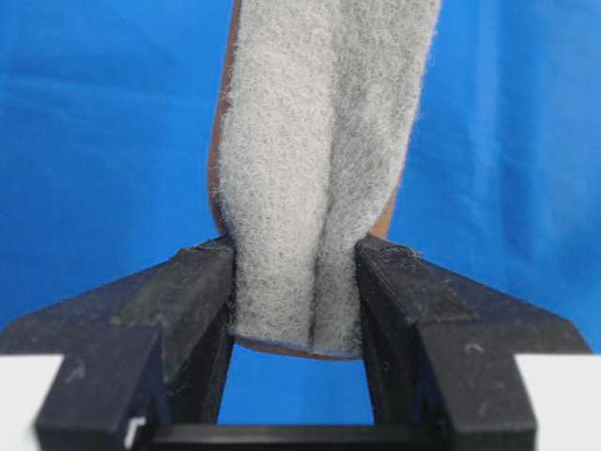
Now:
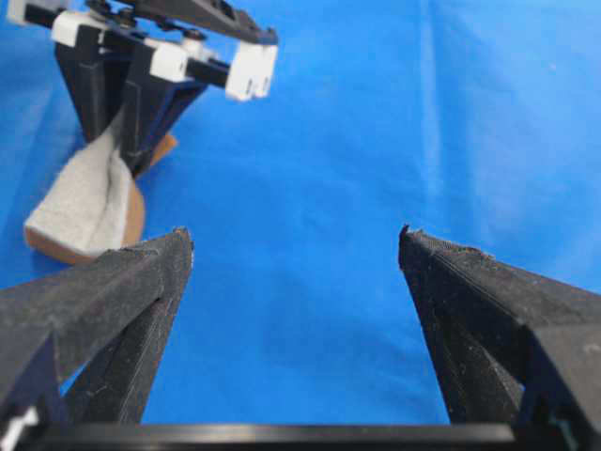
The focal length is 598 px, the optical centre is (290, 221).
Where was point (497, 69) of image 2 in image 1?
out of view
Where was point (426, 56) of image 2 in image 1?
out of view
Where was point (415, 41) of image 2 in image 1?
out of view
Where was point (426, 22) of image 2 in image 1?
out of view
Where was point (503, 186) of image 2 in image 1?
[577, 162]
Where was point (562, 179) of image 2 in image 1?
out of view
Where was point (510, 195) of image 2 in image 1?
[585, 176]
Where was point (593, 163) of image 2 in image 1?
out of view
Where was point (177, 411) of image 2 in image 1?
out of view
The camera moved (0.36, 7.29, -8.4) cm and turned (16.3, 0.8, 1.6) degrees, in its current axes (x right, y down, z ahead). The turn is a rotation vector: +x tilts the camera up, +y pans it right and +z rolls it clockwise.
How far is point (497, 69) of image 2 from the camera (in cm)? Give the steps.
In image 1: out of view, so can't triangulate
Estimated depth ≈ 43.2 cm
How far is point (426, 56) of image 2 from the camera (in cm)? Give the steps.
In image 1: out of view, so can't triangulate
Estimated depth ≈ 43.5 cm
